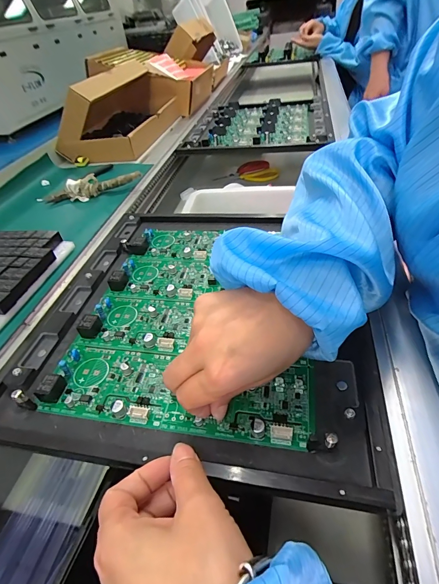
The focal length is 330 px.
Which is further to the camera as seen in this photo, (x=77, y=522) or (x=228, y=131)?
(x=228, y=131)

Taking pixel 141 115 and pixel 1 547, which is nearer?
pixel 1 547

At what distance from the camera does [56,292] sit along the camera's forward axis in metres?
0.382

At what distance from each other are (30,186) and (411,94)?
0.589 m

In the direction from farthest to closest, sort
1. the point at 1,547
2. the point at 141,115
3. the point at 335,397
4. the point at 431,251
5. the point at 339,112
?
the point at 339,112 → the point at 141,115 → the point at 1,547 → the point at 335,397 → the point at 431,251

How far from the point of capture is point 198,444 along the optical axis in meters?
0.243

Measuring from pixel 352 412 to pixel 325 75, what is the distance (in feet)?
4.114

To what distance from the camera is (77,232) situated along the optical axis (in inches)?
18.11

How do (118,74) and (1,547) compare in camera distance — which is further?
(118,74)

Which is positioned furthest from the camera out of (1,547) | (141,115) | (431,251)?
(141,115)

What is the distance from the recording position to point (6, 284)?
0.348 metres

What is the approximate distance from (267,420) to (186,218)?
31.3cm

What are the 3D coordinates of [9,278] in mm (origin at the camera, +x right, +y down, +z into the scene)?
(-227, -15, 355)

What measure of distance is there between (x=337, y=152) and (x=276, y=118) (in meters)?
0.543

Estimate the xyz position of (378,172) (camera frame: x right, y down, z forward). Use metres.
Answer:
(0.130, -0.098, 0.269)

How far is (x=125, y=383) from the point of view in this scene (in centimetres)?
28.7

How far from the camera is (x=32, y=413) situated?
0.274m

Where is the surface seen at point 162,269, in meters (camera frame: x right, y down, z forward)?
(-0.069, -0.027, 0.398)

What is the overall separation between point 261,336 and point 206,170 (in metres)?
0.714

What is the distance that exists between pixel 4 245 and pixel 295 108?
0.700 m

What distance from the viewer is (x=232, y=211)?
0.577 meters

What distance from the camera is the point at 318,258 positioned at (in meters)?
0.227

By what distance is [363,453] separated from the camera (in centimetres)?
22.2
